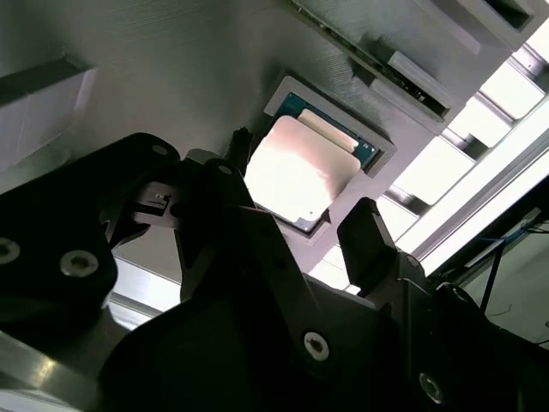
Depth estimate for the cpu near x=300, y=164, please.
The camera is 14.7 centimeters from the cpu near x=300, y=164.
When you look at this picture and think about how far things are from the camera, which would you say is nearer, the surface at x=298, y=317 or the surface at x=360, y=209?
The surface at x=298, y=317 is closer.
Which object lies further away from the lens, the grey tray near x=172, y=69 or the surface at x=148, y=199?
It would be the grey tray near x=172, y=69.
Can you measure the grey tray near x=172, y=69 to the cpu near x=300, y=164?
My estimate is 6.6 centimeters.
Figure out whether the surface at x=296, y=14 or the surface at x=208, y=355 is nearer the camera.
I'd say the surface at x=208, y=355.
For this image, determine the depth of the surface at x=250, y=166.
The depth is 14.8 centimeters.
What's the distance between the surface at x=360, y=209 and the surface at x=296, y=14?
Roughly 8.0 centimeters.
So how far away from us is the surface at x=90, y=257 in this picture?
Approximately 6.5 centimeters.
